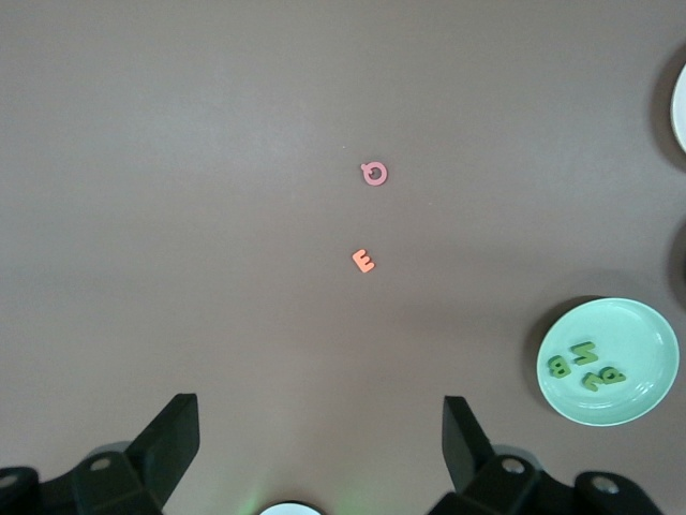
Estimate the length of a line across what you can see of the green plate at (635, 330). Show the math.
Actual size ≈ 19.9 cm
Opposite edges: (608, 297), (608, 426)
Size in pixels = 426 - 297 = 129 px
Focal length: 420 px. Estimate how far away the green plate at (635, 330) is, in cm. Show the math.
Depth = focal length × actual size / size in pixels = 420 × 19.9 / 129 = 64.8 cm
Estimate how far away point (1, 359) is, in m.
0.683
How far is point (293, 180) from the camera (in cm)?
60.4
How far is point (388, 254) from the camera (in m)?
0.615
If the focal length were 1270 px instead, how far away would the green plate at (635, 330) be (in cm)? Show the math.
Depth = focal length × actual size / size in pixels = 1270 × 19.9 / 129 = 195.9 cm
